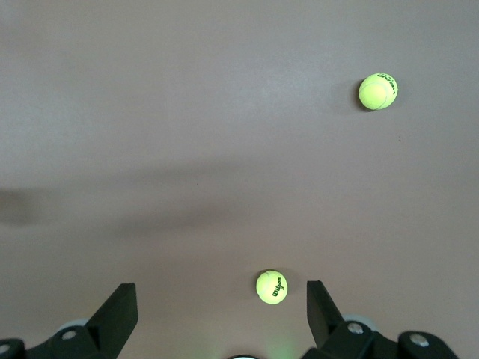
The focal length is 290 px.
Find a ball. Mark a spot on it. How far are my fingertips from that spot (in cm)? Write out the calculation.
Where the fingertips would meet: pixel (222, 286), depth ≈ 16.4 cm
Ball: pixel (378, 89), depth ≈ 52.7 cm
Forward = object depth − fingertip depth = 52.7 − 16.4 = 36.3 cm
Right of the fingertips ≈ 26.2 cm
Down from the fingertips ≈ -22.7 cm
Straight-line distance = √(forward² + right² + down²) = √(36.3² + 26.2² + (-22.7)²) = 50.2 cm
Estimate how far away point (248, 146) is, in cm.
60.4
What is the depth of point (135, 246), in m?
0.650
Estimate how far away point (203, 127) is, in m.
0.595
